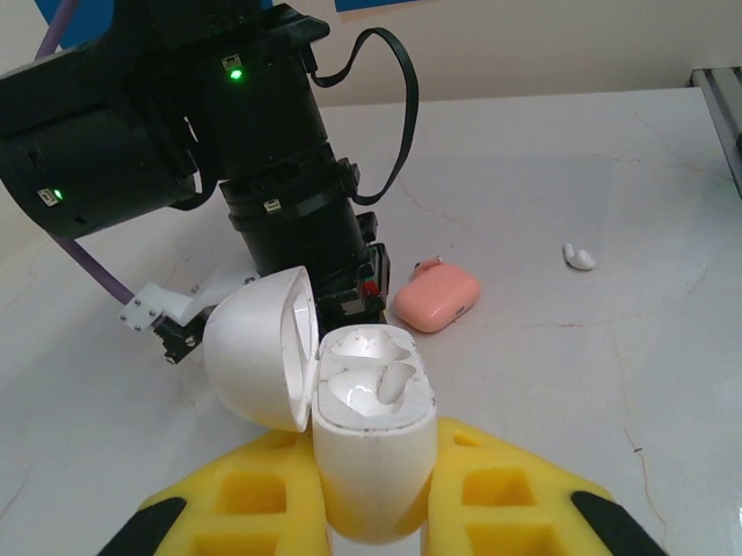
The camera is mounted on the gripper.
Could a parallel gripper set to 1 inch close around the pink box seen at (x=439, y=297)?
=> no
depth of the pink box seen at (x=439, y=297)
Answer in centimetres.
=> 31.6 centimetres
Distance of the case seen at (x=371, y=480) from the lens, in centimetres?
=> 6.6 centimetres
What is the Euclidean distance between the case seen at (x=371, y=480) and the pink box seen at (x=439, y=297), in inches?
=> 10.1 inches
